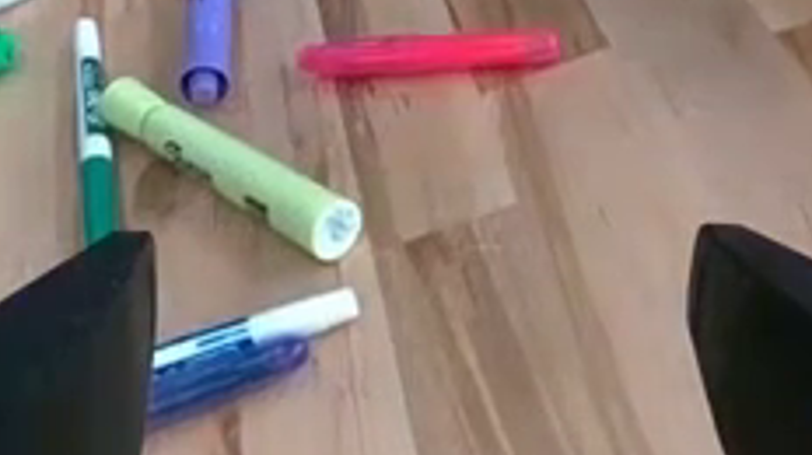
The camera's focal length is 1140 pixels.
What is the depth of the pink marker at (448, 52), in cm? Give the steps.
Physical size ≈ 8.8 cm
Endpoints: (299, 61), (557, 47)
Size in pixels = √((557 − 299)² + (61 − 47)²) = 258 px
Depth = focal length × physical size ÷ size in pixels = 1140 × 8.8 ÷ 258 = 38.9 cm
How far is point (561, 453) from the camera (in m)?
0.263
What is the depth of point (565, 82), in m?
0.352
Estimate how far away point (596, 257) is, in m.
0.300
